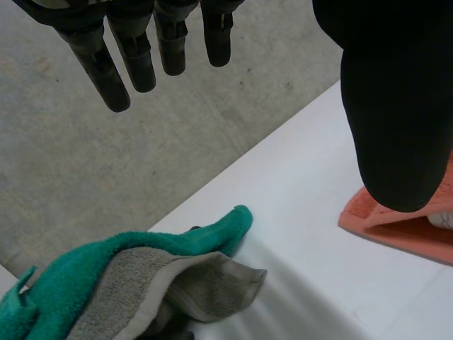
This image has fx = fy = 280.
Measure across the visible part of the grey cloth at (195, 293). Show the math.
Physical span: about 15.3 cm
Opposite edges: (93, 293), (256, 293)
Span in pixels = 256 - 93 = 163 px
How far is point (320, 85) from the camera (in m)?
0.782
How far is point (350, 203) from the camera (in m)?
0.295
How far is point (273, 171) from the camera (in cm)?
51.8
